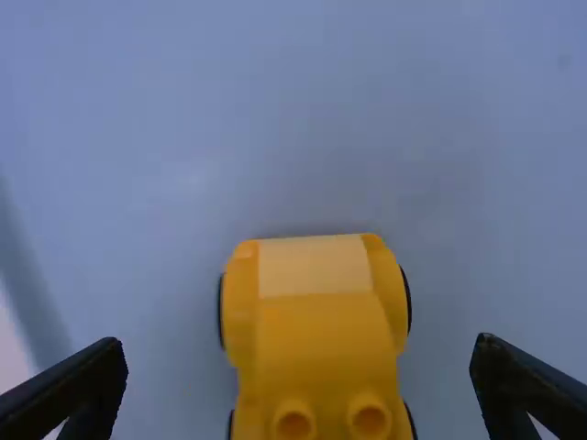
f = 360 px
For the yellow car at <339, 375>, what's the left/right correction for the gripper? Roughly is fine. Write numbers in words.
one centimetre right
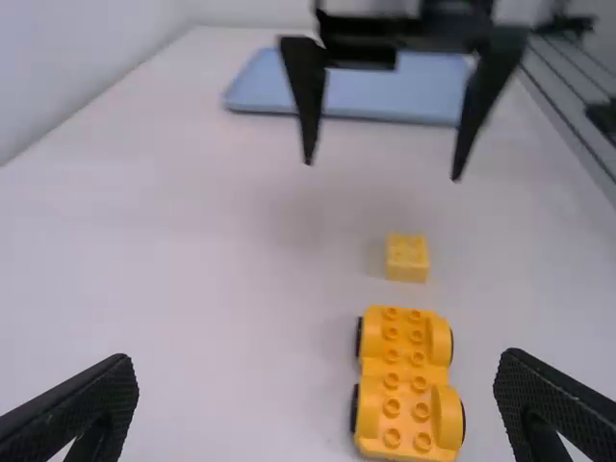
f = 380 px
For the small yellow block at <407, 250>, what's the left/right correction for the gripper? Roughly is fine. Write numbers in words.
seven centimetres right
